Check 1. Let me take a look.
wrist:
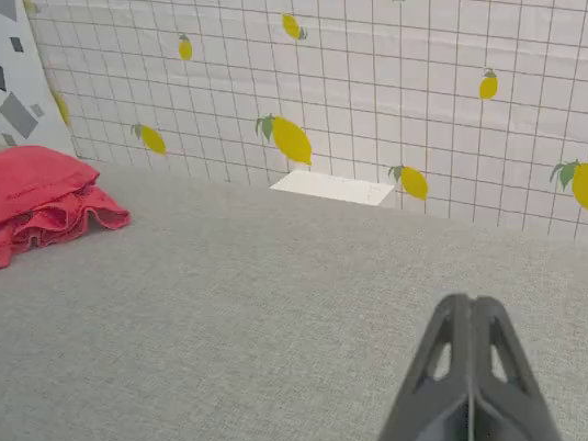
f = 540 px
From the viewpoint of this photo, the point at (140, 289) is 40.7 centimeters away.
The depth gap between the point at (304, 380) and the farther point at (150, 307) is 7.8 centimeters.
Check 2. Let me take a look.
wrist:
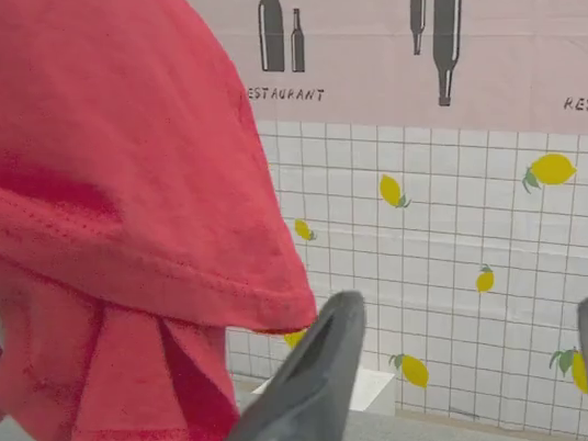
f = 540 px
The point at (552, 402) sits 85.0 centimeters from the camera.
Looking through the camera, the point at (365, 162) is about 96.3 centimeters away.
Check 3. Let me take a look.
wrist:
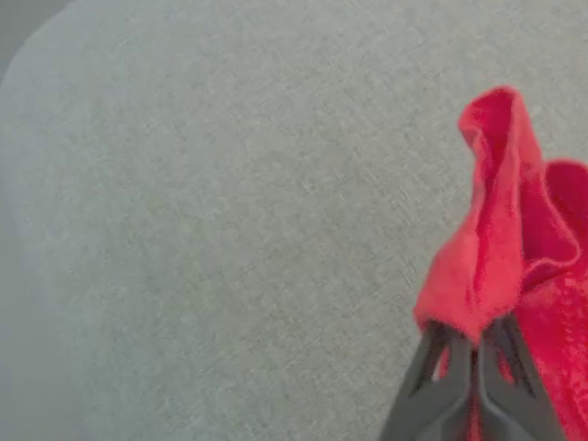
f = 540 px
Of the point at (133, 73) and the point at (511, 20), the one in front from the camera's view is the point at (511, 20).
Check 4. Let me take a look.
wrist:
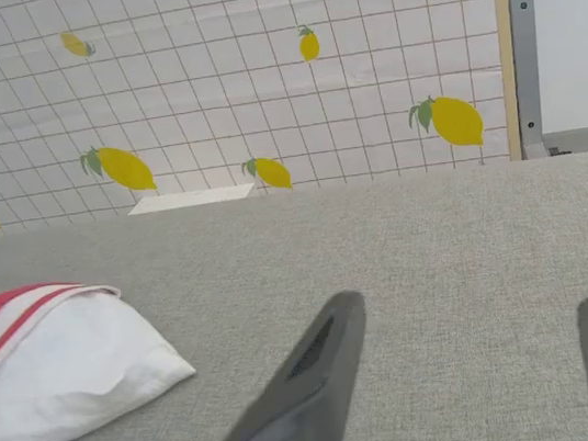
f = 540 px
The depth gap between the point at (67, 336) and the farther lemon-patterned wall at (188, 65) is 62.3 centimeters.
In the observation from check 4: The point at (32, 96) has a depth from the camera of 101.8 centimeters.
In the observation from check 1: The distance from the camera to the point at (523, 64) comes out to 81.0 centimeters.
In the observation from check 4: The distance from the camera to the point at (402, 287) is 27.5 centimeters.
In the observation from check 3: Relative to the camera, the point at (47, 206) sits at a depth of 32.3 centimeters.
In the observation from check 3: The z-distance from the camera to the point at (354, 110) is 26.7 centimeters.
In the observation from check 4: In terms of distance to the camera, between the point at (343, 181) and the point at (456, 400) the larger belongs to the point at (343, 181).
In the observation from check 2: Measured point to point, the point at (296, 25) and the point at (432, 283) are 50.7 centimeters apart.
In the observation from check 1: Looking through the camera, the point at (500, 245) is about 41.6 centimeters away.
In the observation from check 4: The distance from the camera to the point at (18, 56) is 98.5 centimeters.
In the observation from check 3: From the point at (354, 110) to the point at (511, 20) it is 9.3 centimeters.
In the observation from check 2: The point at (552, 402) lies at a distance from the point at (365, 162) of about 54.0 centimeters.
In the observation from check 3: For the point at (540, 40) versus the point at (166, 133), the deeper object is the point at (166, 133).
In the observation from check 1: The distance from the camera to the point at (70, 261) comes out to 45.1 centimeters.
